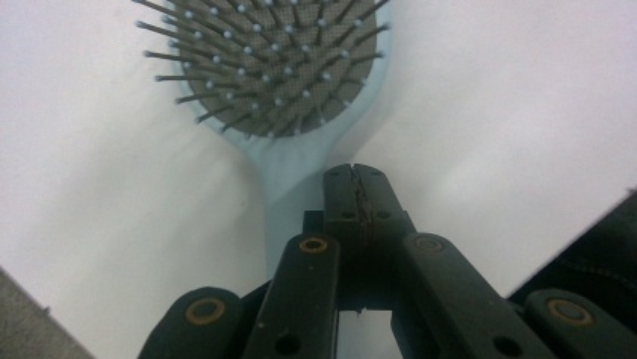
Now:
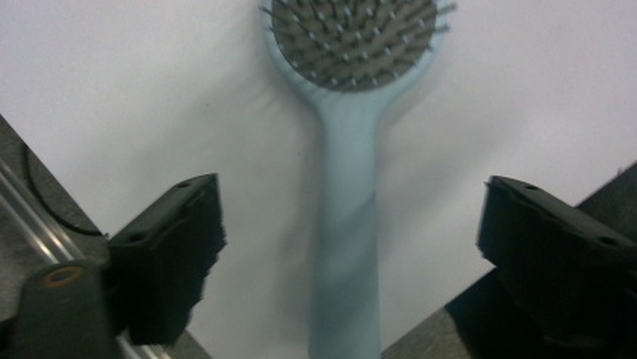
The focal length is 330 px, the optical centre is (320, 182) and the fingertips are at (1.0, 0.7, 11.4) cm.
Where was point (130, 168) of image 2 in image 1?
[63, 233]
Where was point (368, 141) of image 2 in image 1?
[313, 190]
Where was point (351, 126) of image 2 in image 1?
[289, 176]
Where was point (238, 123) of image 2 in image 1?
[171, 174]
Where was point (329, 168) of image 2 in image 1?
[270, 225]
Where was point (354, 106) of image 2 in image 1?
[291, 152]
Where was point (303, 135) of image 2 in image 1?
[245, 183]
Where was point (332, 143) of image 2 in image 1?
[271, 197]
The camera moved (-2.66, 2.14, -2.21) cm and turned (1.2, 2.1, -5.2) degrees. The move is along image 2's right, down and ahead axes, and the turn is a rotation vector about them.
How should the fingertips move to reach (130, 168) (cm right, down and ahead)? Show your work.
Same point in image 1: (63, 233)
Lens distortion: small
With the camera's turn undone = (63, 233) rotated by (-1.2, -2.1, 5.2) degrees = (38, 217)
Disparity in x = 38 - 130 = -92 px
Pixels from centre = 38 - 320 = -282 px
Depth = (focal length * move right - pixels from centre * move ahead) / disparity = (330 * (-2.66) - (-282) * (-2.21)) / (-92) = (-877.8 - 623.22) / (-92) = -1501.02 / (-92) = 16.3 cm
Right of the camera = (x - centre x) * depth / focal length = (130 - 320) * 16.3 / 330 = -9.4 cm
Down from the camera = (y - centre y) * depth / focal length = (168 - 182) * 16.3 / 330 = -0.7 cm
Offset = (right, down, depth) - fingertips = (-9.4, -0.7, 16.3) - (1.0, 0.7, 11.4) = (-10.4, -1.4, 4.9) cm
Between the fingers? no
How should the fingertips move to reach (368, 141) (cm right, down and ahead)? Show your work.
Same point in image 1: (313, 190)
Lens distortion: small
With the camera's turn undone = (313, 190) rotated by (-1.2, -2.1, 5.2) degrees = (300, 196)
Disparity in x = 300 - 368 = -68 px
Pixels from centre = 300 - 320 = -20 px
Depth = (focal length * move right - pixels from centre * move ahead) / disparity = (330 * (-2.66) - (-20) * (-2.21)) / (-68) = (-877.8 - 44.2) / (-68) = -922 / (-68) = 13.6 cm
Right of the camera = (x - centre x) * depth / focal length = (368 - 320) * 13.6 / 330 = 2.0 cm
Down from the camera = (y - centre y) * depth / focal length = (141 - 182) * 13.6 / 330 = -1.7 cm
Offset = (right, down, depth) - fingertips = (2.0, -1.7, 13.6) - (1.0, 0.7, 11.4) = (1.0, -2.4, 2.2) cm
Between the fingers? no
